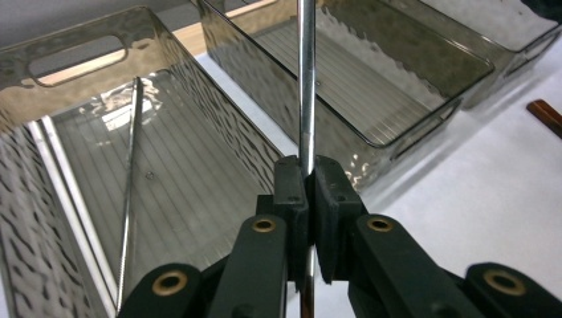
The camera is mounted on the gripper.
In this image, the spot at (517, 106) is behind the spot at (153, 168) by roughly 6.6 centimeters.
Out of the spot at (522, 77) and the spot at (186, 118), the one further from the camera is the spot at (522, 77).
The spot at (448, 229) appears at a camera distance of 23.8 centimeters.
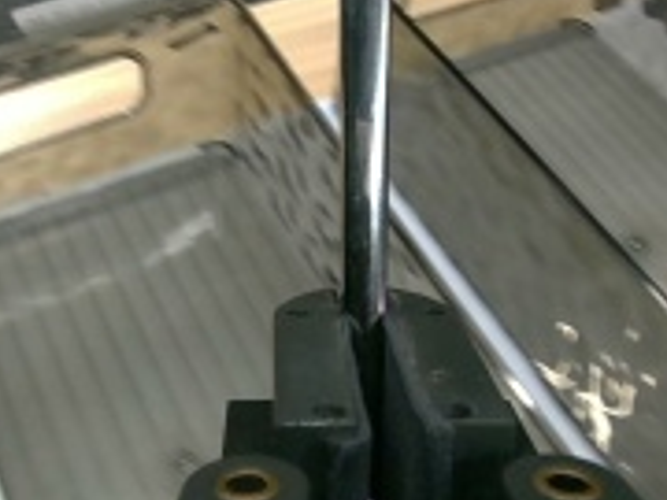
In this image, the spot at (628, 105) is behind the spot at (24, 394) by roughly 12.4 centimeters.
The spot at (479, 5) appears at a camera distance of 38.1 centimeters.
